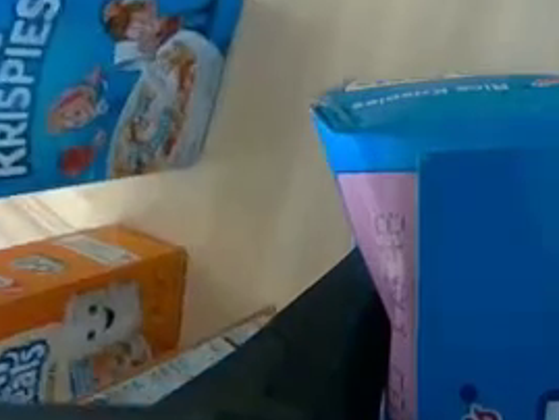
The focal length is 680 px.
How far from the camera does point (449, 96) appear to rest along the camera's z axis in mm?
68

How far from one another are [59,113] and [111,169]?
0.032m

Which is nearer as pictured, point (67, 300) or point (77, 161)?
point (77, 161)

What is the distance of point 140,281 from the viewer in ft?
0.905

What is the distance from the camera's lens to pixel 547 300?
6.4 centimetres

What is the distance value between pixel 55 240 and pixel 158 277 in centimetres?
4.2

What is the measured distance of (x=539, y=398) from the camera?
0.067m

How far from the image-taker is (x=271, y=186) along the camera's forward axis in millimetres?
260

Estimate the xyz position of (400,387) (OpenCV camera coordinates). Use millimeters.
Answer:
(13, 19, 72)

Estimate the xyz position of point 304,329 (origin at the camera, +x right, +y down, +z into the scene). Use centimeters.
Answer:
(0.3, 1.3, 7.5)

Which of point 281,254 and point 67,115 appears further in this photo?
point 281,254

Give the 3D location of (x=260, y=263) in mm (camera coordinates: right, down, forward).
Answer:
(-6, 20, 270)

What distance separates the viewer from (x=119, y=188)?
0.309m

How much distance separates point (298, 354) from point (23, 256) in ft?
0.718

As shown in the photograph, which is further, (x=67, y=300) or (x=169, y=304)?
(x=169, y=304)

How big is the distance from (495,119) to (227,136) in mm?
211

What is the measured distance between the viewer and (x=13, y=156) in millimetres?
209

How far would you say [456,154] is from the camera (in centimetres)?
6.1

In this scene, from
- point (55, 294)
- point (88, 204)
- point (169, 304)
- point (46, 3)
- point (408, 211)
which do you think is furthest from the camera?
point (88, 204)

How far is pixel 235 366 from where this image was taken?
0.068 metres

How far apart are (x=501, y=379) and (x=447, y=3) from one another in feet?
0.533

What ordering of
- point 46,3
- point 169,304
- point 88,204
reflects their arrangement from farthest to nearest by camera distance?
point 88,204 > point 169,304 > point 46,3

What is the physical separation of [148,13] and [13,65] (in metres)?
0.045
